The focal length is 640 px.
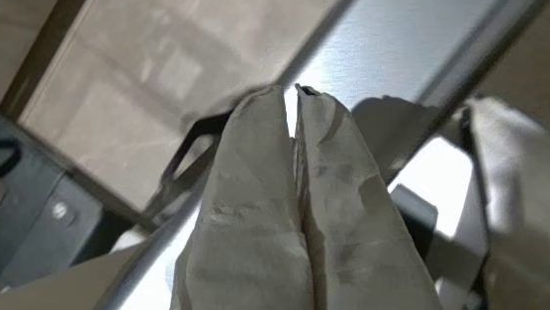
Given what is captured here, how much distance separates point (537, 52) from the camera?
39.1cm

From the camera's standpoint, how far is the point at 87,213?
0.48m

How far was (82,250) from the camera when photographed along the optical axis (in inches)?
19.14

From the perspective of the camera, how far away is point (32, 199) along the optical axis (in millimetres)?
493
